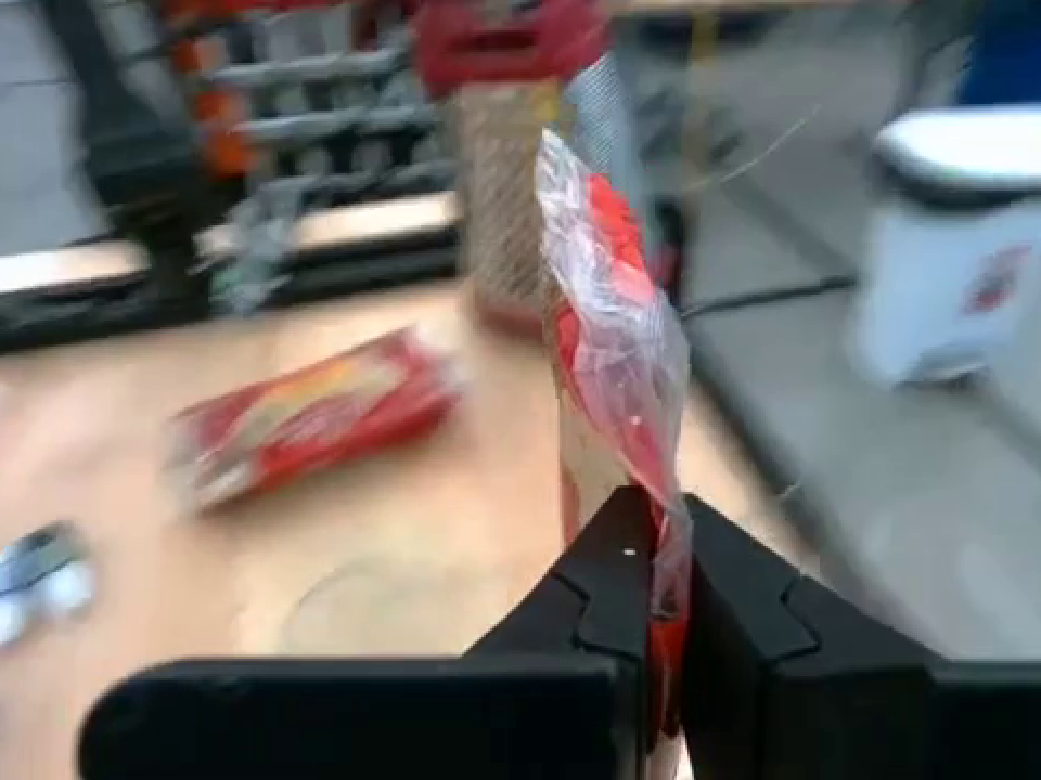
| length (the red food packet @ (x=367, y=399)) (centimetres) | 19.0 |
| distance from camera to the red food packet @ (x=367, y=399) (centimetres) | 44.6 |
